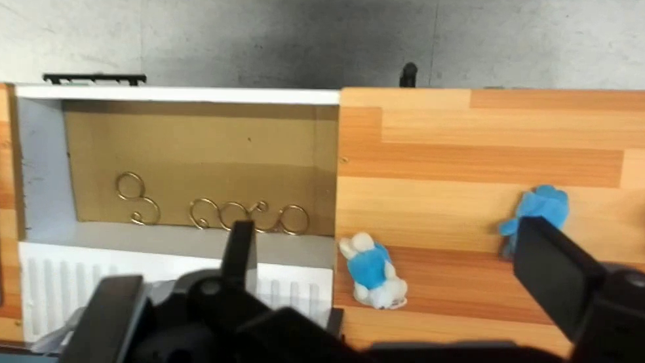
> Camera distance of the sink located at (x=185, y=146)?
56 cm
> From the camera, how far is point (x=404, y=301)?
41 cm
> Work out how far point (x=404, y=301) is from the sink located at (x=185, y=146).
31 cm
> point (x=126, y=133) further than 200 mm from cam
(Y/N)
Y
